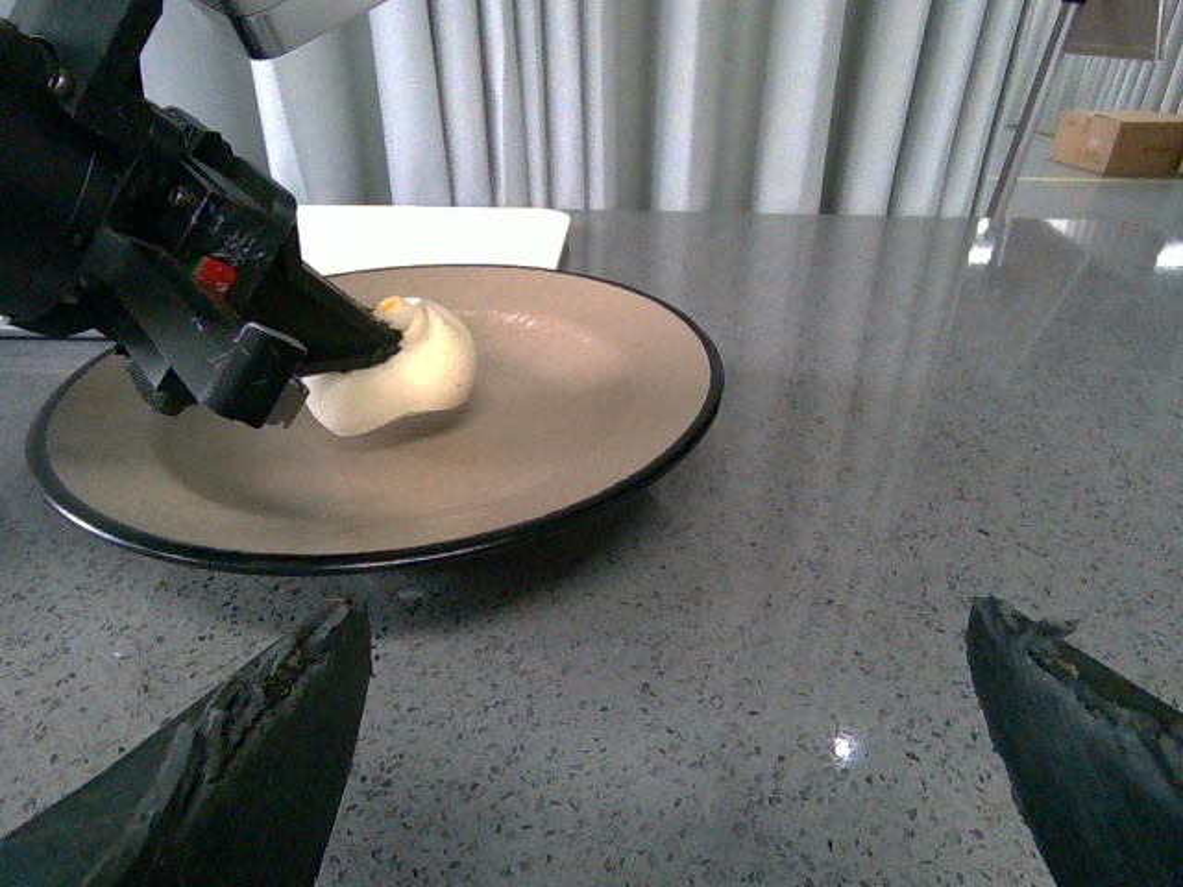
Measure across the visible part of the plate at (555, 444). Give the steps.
Actual span ≈ 20.5 cm
Opposite edges: (29, 463), (724, 376)
Span in pixels = √((724 − 29)² + (463 − 376)²) = 700 px
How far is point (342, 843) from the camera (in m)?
0.159
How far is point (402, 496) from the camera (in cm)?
25.6
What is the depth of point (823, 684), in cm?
19.8
